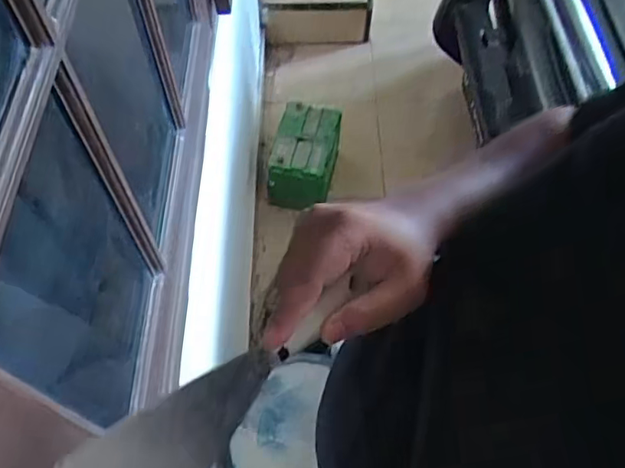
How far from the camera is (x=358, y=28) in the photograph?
1.978 metres

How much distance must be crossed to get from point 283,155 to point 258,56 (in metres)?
0.562

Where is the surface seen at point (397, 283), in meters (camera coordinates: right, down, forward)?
(0.051, 0.030, 0.341)

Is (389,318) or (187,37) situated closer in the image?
(389,318)

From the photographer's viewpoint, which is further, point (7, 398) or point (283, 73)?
point (283, 73)

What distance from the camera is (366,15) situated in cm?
193.0

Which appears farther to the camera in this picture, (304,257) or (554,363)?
(554,363)

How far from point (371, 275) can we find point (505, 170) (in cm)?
15.3

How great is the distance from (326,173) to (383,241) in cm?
126.8

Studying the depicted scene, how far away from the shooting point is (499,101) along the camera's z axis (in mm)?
1331

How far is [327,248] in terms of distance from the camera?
0.323m

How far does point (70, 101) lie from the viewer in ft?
1.370

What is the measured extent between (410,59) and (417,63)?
51mm

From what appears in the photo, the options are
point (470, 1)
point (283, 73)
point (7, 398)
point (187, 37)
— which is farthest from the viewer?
point (283, 73)

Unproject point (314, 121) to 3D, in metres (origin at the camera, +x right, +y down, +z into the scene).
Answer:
(0.005, -0.316, 1.596)

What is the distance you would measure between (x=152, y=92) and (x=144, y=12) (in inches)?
4.85

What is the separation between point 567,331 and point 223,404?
0.919 ft

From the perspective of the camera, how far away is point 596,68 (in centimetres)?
109.3

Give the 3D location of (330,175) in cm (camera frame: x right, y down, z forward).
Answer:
(5.1, -16.9, 163.9)

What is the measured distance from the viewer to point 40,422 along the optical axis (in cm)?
36.1

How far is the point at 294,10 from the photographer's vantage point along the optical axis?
1.764 metres

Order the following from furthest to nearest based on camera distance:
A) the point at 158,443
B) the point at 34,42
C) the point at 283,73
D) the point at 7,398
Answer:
the point at 283,73, the point at 34,42, the point at 7,398, the point at 158,443

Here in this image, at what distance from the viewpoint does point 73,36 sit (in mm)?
664
